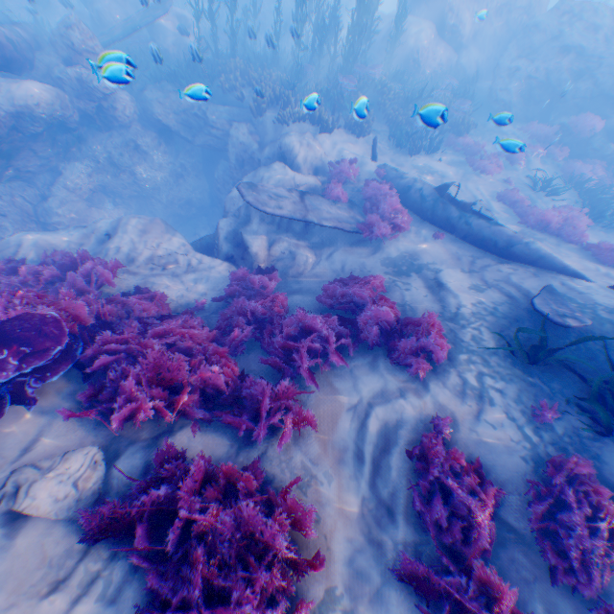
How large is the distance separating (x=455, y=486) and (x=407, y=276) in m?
5.09

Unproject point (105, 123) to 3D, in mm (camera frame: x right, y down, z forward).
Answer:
(-8516, -7747, 12945)

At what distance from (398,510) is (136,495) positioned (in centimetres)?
309

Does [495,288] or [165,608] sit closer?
[165,608]

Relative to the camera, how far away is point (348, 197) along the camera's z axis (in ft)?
36.5

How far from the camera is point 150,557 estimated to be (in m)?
3.07

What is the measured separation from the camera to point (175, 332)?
5492 mm

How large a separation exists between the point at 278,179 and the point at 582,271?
933 cm

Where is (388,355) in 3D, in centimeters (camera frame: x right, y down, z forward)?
(145, 87, 550)

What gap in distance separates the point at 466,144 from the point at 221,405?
1661 cm

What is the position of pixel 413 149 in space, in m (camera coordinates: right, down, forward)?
(4.91, -7.24, 14.08)

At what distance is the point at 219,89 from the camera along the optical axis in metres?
14.4

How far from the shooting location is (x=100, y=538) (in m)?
3.04

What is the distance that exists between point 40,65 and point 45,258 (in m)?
10.1

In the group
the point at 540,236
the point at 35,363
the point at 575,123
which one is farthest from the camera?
the point at 575,123

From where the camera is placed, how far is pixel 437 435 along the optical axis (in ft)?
13.4

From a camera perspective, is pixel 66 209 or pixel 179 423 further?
pixel 66 209

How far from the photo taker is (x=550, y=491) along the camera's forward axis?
3906 mm

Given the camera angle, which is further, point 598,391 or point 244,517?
point 598,391

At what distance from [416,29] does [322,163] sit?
1325 cm

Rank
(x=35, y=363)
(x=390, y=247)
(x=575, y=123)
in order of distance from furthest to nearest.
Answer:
(x=575, y=123) > (x=390, y=247) > (x=35, y=363)

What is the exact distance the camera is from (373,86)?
51.0 feet

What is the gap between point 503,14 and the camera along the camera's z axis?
61.8ft
